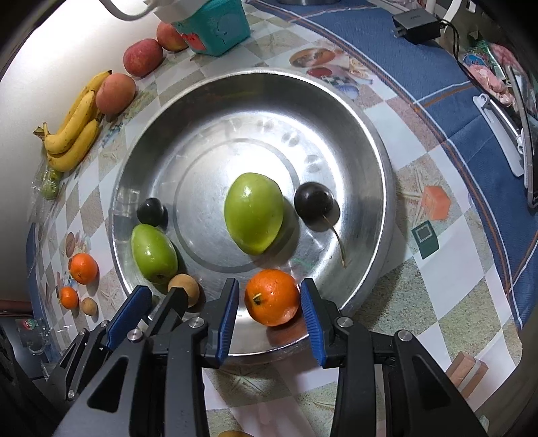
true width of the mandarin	3.1 cm.
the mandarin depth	10.3 cm.
